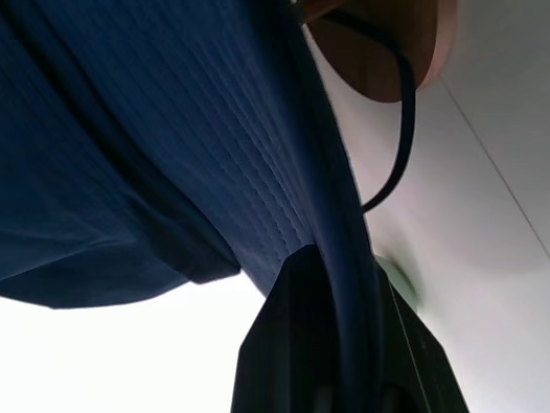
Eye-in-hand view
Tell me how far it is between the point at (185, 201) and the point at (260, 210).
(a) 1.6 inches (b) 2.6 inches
b
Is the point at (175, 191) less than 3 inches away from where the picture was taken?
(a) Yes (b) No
b
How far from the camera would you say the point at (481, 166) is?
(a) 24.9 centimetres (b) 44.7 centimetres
a
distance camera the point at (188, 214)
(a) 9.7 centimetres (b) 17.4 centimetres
b
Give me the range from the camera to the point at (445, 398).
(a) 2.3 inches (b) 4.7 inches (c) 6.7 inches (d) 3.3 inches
a
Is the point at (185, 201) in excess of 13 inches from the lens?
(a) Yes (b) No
b
